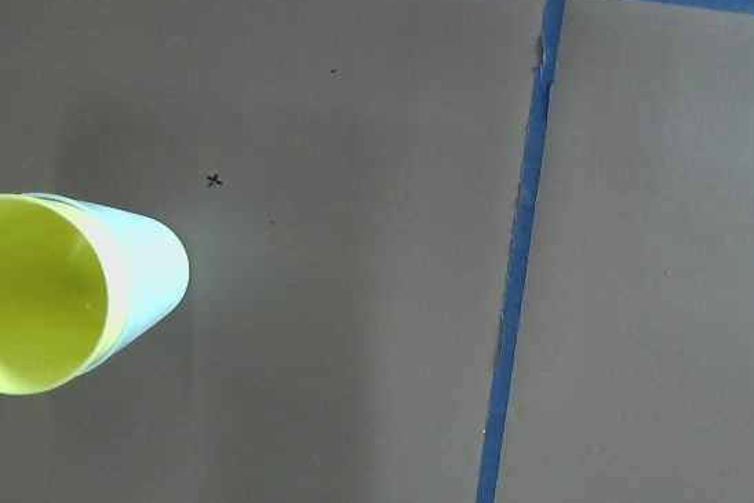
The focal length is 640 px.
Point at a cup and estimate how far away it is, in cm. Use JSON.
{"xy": [77, 252], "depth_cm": 32.8}
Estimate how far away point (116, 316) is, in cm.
25.0
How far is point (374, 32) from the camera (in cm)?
32.9
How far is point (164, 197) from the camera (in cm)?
33.8
